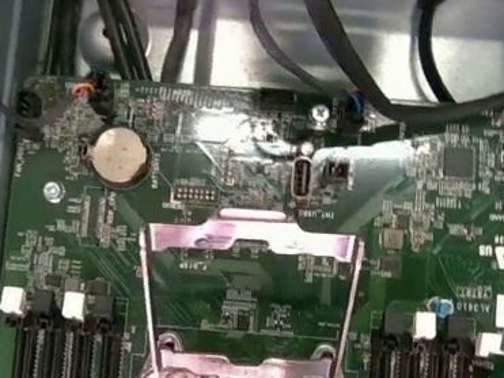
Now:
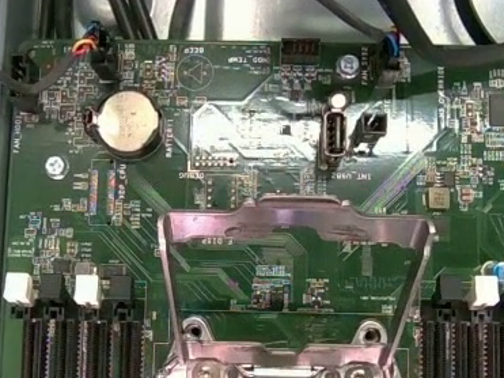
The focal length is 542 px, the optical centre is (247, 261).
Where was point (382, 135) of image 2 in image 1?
[344, 180]
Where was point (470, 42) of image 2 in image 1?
[433, 98]
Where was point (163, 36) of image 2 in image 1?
[156, 75]
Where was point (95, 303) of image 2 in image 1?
[80, 318]
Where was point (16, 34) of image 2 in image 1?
[23, 69]
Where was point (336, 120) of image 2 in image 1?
[303, 166]
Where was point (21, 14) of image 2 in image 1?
[28, 50]
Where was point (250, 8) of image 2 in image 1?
[237, 54]
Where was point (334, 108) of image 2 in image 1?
[302, 154]
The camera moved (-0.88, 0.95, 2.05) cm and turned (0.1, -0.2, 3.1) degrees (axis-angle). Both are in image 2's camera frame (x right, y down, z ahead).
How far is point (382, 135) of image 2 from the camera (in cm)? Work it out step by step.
In image 1: (344, 180)
Lens distortion: small
With the camera's turn undone = (344, 180) rotated by (-0.1, 0.2, -3.1) degrees = (341, 176)
Disparity in x = 341 - 382 = -41 px
Pixels from centre = 341 - 247 = 94 px
Depth = (focal length * move right - pixels from centre * move ahead) / disparity = (542 * (-0.88) - 94 * 2.05) / (-41) = (-476.96 - 192.7) / (-41) = -669.66 / (-41) = 16.3 cm
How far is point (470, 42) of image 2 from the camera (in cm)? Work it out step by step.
In image 1: (433, 98)
Lens distortion: small
With the camera's turn undone = (433, 98) rotated by (-0.1, 0.2, -3.1) degrees = (426, 89)
Disparity in y = 89 - 42 = 47 px
Pixels from centre = 89 - 261 = -172 px
Depth = (focal length * move down - pixels from centre * move ahead) / disparity = (542 * 0.95 - (-172) * 2.05) / 47 = (514.9 - (-352.6)) / 47 = 867.5 / 47 = 18.5 cm
